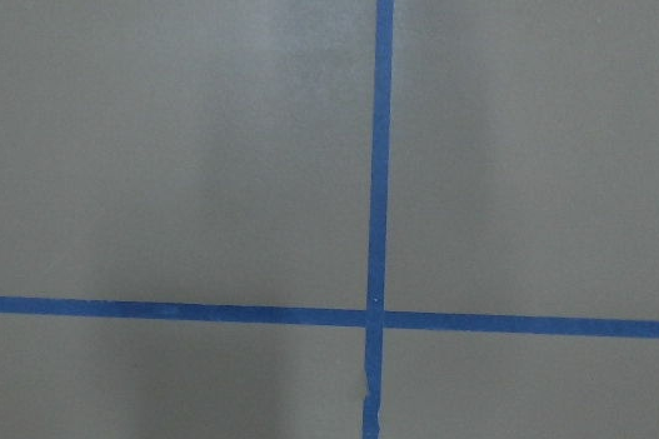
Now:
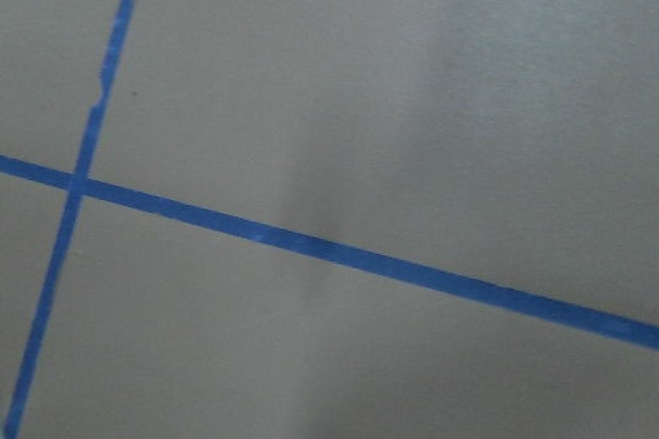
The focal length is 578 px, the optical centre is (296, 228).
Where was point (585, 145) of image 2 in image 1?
[131, 182]
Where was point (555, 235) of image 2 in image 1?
[122, 253]
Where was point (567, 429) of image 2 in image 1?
[155, 394]
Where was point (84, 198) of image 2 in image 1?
out of view
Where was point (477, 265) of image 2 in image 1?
[72, 288]
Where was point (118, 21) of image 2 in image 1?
out of view
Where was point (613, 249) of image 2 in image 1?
[162, 255]
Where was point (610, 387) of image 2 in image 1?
[178, 354]
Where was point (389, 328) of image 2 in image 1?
[17, 352]
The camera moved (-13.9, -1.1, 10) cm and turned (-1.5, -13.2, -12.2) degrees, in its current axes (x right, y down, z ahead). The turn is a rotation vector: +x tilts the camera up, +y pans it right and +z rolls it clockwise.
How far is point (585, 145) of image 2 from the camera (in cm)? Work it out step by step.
Match in image 1: (131, 182)
Lens distortion: small
Corrected for the turn = (131, 182) rotated by (1.5, 13.2, 12.2) degrees = (282, 150)
Disparity in x = 282 - 585 = -303 px
Pixels from centre = 282 - 296 = -14 px
Depth = (focal length · move right - pixels from centre · move ahead) / disparity = (578 · (-13.9) - (-14) · 10) / (-303) = (-8034.2 - (-140)) / (-303) = -7894.2 / (-303) = 26.1 cm
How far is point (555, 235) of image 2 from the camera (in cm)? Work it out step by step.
Match in image 1: (122, 253)
Lens distortion: small
Corrected for the turn = (122, 253) rotated by (1.5, 13.2, 12.2) degrees = (259, 215)
Disparity in x = 259 - 555 = -296 px
Pixels from centre = 259 - 296 = -37 px
Depth = (focal length · move right - pixels from centre · move ahead) / disparity = (578 · (-13.9) - (-37) · 10) / (-296) = (-8034.2 - (-370)) / (-296) = -7664.2 / (-296) = 25.9 cm
